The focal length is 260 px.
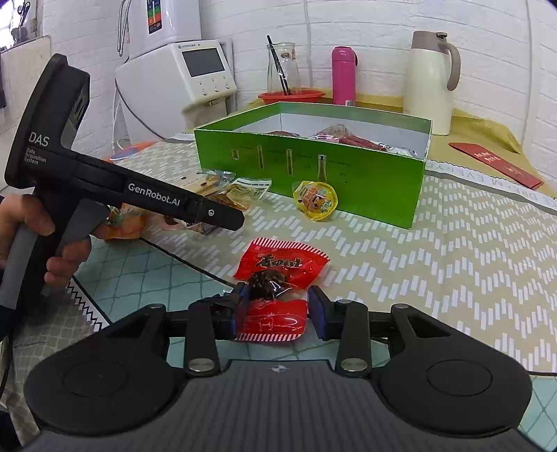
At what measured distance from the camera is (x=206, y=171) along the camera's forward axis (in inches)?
13.18

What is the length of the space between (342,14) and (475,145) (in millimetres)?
501

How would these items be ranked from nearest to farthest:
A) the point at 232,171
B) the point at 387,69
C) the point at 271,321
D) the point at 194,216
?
the point at 271,321
the point at 194,216
the point at 232,171
the point at 387,69

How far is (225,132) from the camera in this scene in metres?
0.281

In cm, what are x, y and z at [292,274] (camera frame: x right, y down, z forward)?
(0.8, 2.8, 14.7)

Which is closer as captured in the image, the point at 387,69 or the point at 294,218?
the point at 294,218

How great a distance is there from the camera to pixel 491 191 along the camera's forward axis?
0.888 ft

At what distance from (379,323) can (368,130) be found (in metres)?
0.369

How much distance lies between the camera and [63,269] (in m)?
0.140

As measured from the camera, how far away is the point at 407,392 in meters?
0.043

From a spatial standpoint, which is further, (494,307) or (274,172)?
(274,172)

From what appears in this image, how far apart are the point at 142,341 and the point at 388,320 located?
0.080m

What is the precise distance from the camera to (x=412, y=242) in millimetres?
203

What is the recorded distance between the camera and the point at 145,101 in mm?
753

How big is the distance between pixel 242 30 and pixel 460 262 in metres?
0.907

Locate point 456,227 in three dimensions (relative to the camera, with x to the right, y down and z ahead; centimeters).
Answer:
(17.5, 0.3, 21.4)

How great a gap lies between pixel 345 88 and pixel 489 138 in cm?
41.7

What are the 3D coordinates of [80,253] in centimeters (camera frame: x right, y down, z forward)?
(-14.5, 2.1, 14.8)

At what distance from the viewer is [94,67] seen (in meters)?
0.710

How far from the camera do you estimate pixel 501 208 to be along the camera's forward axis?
234mm

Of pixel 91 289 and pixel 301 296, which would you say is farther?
pixel 91 289

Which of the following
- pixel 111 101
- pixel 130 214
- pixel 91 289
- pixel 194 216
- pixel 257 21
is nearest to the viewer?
pixel 194 216

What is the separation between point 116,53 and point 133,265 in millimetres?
1120
